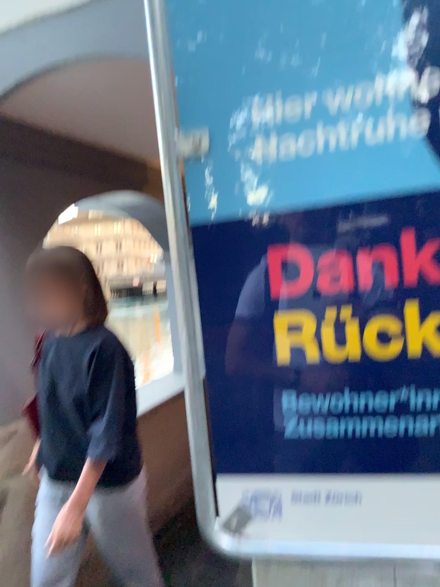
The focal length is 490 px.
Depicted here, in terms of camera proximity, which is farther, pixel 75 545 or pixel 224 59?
pixel 75 545

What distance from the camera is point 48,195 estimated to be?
2.35 metres

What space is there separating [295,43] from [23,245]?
5.99 ft

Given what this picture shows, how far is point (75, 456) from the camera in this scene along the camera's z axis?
1.59m

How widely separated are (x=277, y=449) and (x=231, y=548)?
0.16 m

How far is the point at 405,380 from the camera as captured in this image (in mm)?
675

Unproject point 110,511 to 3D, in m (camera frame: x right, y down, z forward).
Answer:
(-0.36, 0.74, 1.61)

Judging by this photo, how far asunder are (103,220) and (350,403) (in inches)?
94.2

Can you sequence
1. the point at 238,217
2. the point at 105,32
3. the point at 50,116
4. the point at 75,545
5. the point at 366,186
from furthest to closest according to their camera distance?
the point at 50,116 → the point at 75,545 → the point at 105,32 → the point at 238,217 → the point at 366,186

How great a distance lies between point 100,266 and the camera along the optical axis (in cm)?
296

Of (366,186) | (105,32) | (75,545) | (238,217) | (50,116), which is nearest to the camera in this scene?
(366,186)

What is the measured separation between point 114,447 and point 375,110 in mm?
1182

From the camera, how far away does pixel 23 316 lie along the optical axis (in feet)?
7.04

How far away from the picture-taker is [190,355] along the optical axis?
74 cm

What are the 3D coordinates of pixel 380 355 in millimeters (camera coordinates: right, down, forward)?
(225, 95, 682)

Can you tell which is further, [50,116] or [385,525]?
[50,116]

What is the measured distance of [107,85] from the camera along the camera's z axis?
166 centimetres

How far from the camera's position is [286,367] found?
0.71 meters

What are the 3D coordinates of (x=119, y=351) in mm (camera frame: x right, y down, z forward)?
(-331, 211, 1618)

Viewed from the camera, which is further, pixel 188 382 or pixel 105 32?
pixel 105 32

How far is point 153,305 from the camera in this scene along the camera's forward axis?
378cm

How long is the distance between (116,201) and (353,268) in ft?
7.75

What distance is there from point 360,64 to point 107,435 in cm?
122
